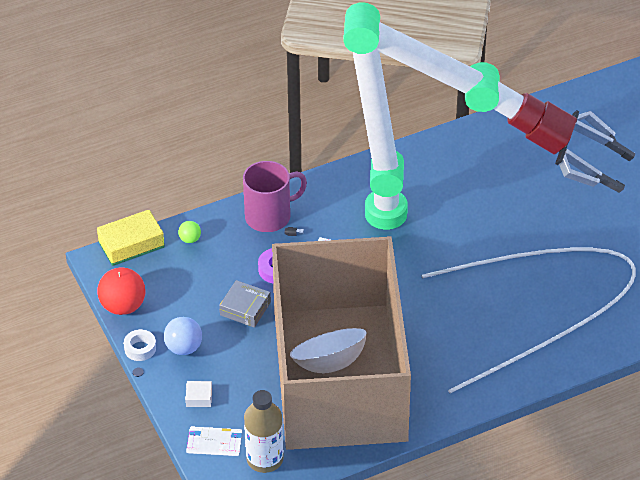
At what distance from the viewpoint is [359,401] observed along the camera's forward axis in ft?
10.561

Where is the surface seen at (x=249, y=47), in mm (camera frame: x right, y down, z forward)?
(-177, -484, 5095)

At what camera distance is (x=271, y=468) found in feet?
10.696

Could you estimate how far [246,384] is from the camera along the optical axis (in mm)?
3390

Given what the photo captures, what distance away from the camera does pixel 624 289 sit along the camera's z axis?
3.519m

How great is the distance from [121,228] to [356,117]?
1.433 m

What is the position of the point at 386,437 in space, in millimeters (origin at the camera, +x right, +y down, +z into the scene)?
(108, 321, 3293)

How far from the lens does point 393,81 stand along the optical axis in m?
5.005

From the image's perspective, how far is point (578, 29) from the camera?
16.837 ft

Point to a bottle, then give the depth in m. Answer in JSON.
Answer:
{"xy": [263, 433], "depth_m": 3.189}

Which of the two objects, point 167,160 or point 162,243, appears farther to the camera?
point 167,160

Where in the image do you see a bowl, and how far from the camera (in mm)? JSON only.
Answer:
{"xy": [330, 350], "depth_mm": 3429}

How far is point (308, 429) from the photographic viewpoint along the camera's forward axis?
128.41 inches

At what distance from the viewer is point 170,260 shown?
141.04 inches

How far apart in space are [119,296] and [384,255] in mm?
456

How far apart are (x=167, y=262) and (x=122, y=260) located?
79 millimetres

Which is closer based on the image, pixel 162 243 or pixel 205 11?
pixel 162 243

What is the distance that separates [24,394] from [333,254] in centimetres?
118.9
